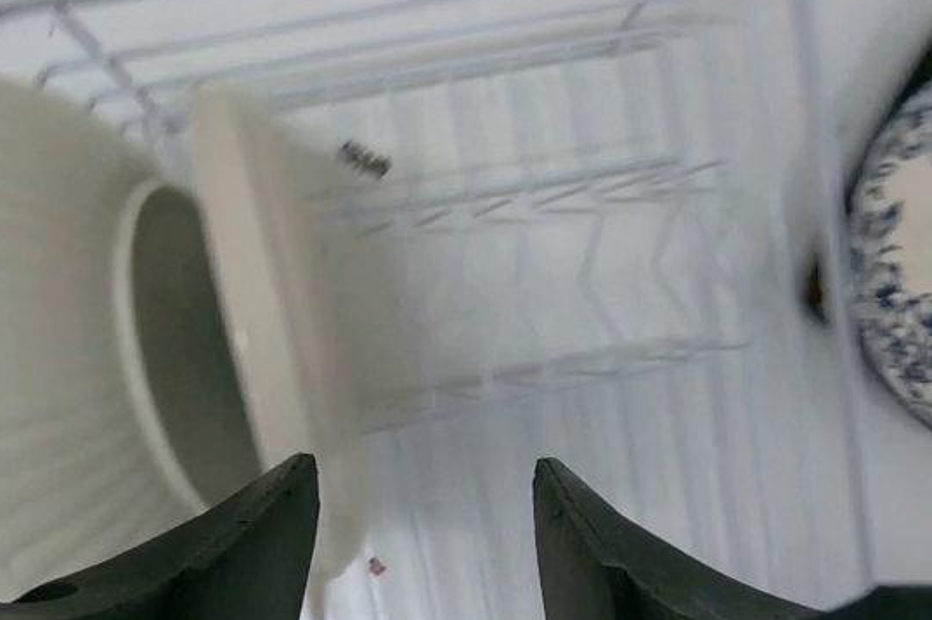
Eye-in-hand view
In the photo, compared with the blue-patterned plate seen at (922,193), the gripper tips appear lower.
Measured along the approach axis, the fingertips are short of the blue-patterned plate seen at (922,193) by 22.9 centimetres.
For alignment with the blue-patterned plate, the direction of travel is right.
